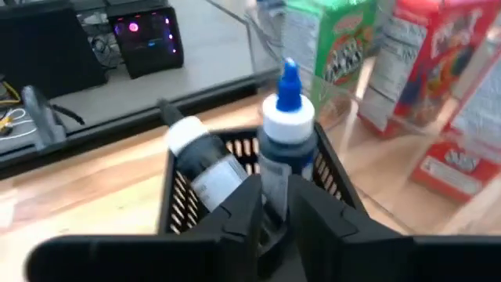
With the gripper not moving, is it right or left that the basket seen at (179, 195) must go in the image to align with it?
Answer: Right.
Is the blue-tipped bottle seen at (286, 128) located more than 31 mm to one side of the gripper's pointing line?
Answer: No.
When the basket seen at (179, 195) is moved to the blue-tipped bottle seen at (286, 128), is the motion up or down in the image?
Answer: Up.
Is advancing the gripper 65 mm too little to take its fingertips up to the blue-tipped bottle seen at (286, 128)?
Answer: No.
